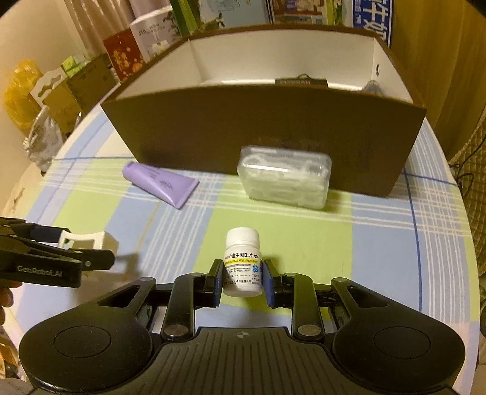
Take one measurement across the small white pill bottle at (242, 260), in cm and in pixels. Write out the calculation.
Real size ≈ 4.5 cm
Edge pixels: (242, 227), (243, 297)
Size in the image = √((243 - 242)² + (297 - 227)²) = 70 px
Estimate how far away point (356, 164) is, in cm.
19.1
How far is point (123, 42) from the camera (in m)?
0.435
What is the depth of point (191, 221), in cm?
24.7
